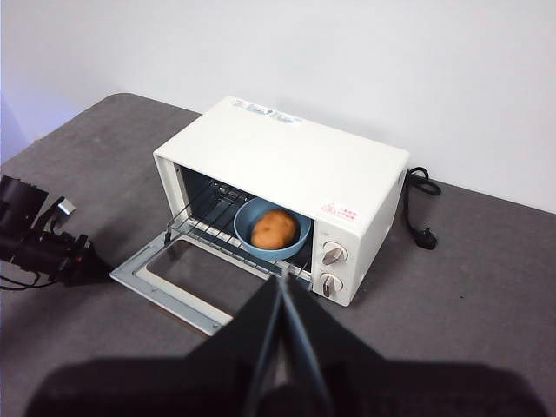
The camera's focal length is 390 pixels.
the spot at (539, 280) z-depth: 71.0 centimeters
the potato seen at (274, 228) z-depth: 59.2 centimeters
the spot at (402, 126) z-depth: 84.9 centimeters
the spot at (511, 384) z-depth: 5.5 centimeters
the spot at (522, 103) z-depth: 71.4 centimeters
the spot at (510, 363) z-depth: 60.0 centimeters
